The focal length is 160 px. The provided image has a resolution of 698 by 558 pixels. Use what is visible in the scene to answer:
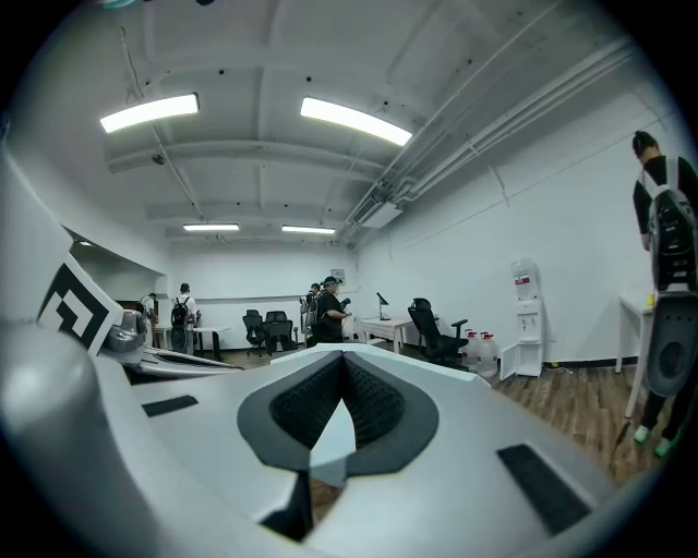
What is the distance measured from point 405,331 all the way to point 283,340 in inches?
98.67

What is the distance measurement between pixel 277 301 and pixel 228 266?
5.488 feet

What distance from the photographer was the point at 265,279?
4.30 m

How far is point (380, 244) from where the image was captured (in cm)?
415.6

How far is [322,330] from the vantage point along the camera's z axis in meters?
2.15

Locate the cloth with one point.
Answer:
[338, 431]

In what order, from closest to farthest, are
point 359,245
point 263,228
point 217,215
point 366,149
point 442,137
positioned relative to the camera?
point 442,137 < point 366,149 < point 217,215 < point 263,228 < point 359,245

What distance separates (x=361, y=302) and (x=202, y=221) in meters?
4.69

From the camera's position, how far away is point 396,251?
3.60 meters

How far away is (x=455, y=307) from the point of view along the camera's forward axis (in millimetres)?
2276

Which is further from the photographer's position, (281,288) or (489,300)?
(281,288)

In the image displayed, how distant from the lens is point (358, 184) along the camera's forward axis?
3082 mm

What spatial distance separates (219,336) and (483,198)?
20.340 feet

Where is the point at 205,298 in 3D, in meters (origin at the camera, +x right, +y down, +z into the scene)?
(-3.699, 0.646, 3.604)

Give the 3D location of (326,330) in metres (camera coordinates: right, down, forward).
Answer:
(-0.244, 0.762, 2.132)

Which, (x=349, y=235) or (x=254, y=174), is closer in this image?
(x=254, y=174)

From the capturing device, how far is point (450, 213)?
91.50 inches

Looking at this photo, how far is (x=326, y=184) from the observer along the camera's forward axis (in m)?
3.02
